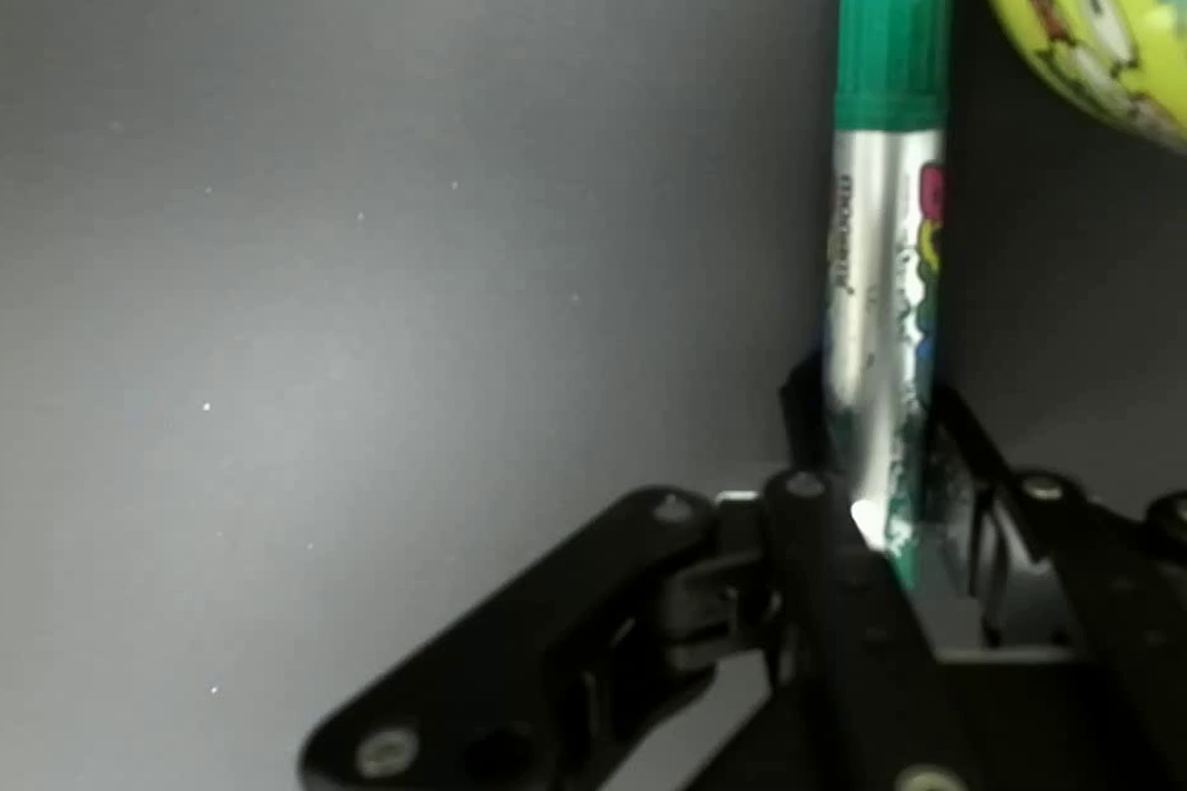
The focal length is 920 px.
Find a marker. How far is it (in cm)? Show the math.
Pixel: (891, 103)
Edge pixels: (830, 234), (938, 238)
Size in the image = sqrt((938 - 830)**2 + (238 - 234)**2) = 108 px
Real size ~ 1.7 cm
Depth = focal length * real size / size in the image = 920 * 1.7 / 108 = 14.5 cm
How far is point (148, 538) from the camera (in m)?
0.192
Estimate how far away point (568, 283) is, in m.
0.167
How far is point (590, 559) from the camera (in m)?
0.109
